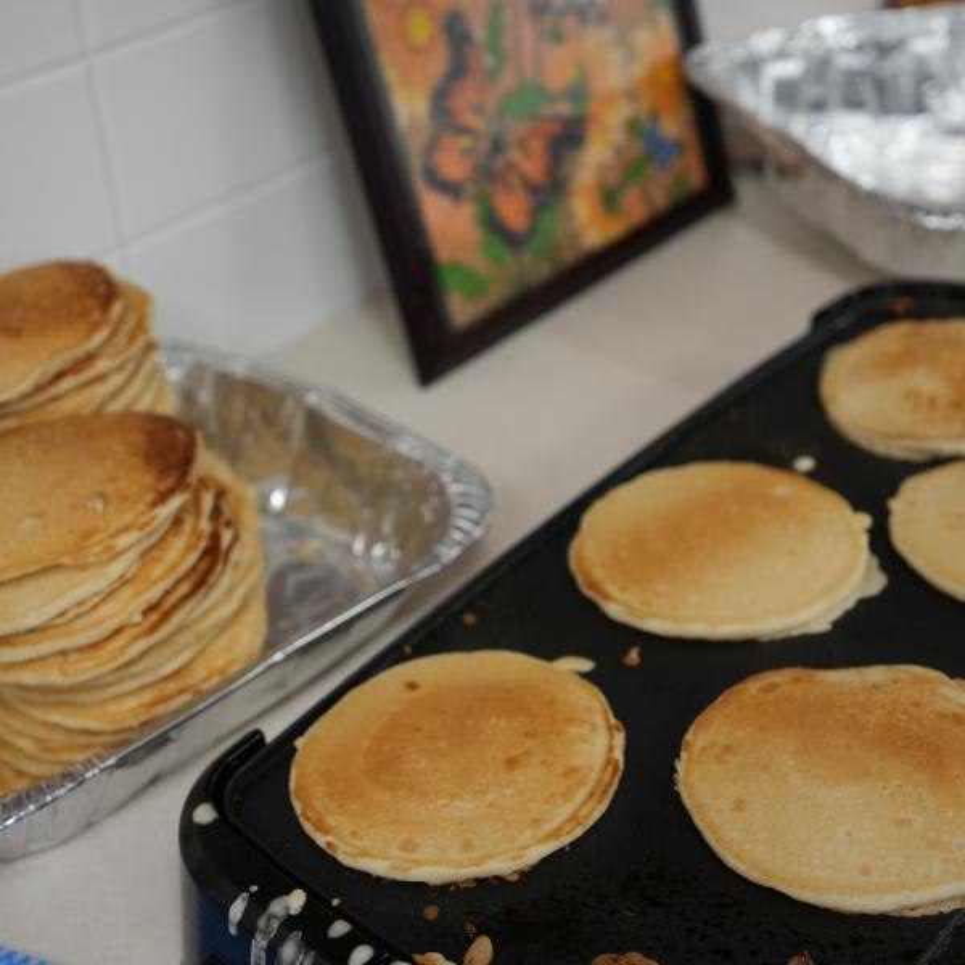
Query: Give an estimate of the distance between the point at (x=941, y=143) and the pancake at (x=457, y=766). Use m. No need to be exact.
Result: 0.56 m
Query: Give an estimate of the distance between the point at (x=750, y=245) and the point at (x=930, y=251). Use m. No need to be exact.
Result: 0.14 m
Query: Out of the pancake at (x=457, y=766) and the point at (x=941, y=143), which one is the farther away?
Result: the point at (x=941, y=143)
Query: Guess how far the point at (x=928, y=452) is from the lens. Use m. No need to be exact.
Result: 1.02 m
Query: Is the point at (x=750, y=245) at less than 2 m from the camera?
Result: yes
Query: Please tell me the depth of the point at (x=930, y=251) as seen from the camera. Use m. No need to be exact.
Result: 1.18 m
